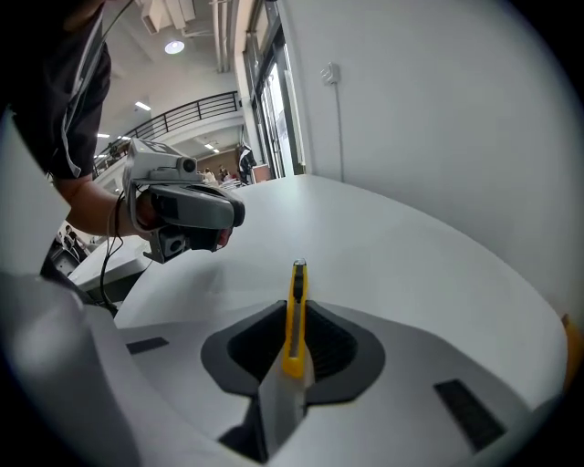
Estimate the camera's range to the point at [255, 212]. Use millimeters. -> Its depth is about 397 mm.
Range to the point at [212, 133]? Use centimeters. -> 422.9 cm or so.
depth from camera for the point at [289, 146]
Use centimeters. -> Maybe 171.5 cm.
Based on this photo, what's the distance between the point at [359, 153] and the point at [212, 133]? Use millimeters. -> I get 6271 mm.
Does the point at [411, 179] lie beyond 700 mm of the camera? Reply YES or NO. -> NO
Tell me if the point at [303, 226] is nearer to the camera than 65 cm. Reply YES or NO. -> YES
